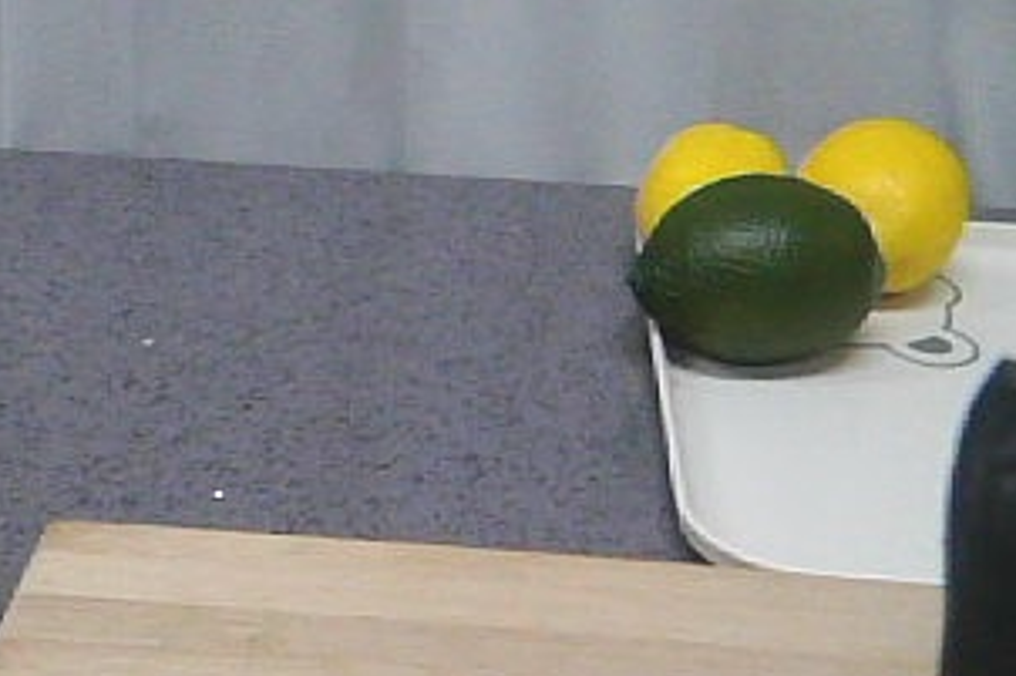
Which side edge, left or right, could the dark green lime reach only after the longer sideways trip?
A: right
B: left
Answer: B
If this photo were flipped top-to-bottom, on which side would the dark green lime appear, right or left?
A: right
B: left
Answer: A
